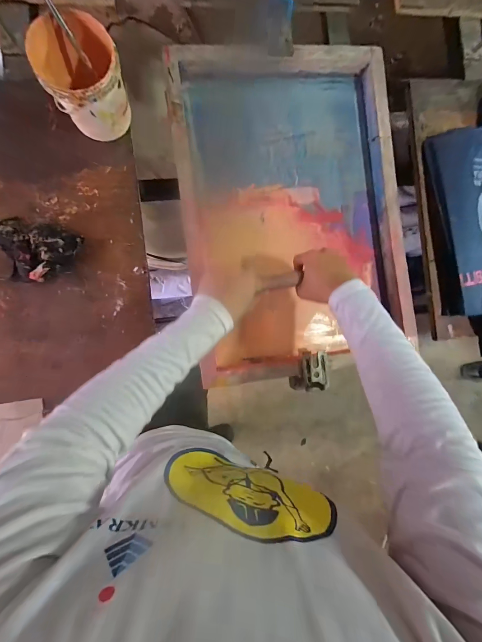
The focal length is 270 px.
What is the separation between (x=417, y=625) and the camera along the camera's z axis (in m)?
0.19

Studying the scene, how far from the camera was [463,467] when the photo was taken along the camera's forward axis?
28.6 centimetres

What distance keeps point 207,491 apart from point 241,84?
745mm

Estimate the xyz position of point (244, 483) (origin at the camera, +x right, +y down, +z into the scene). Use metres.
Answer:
(0.005, 0.207, 0.347)

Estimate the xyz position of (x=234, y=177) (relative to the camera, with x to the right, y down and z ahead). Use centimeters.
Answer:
(-1.3, -29.4, 55.8)

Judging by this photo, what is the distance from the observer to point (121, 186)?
54.0 cm

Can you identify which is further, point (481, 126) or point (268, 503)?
point (481, 126)

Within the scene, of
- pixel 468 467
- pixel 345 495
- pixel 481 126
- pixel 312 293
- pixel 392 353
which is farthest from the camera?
pixel 345 495

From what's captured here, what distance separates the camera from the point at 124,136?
544 mm

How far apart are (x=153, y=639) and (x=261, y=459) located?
1326mm

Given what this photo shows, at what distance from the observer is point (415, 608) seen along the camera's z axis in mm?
198

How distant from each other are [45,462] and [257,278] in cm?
34.7

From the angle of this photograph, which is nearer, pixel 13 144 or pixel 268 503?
pixel 268 503

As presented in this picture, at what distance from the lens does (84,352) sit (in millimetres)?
519

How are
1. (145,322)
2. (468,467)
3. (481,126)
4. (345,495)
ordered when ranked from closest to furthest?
1. (468,467)
2. (145,322)
3. (481,126)
4. (345,495)

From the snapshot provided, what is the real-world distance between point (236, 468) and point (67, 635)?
0.27 m

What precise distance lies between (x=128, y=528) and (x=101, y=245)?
474mm

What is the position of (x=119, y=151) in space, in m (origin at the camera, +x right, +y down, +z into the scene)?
(-0.244, -0.342, 0.549)

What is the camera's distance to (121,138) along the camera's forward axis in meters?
0.54

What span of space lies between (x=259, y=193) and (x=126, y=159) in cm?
27.7

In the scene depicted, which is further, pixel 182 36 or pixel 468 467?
pixel 182 36

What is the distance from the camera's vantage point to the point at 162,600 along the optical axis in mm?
170

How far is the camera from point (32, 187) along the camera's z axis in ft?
1.91
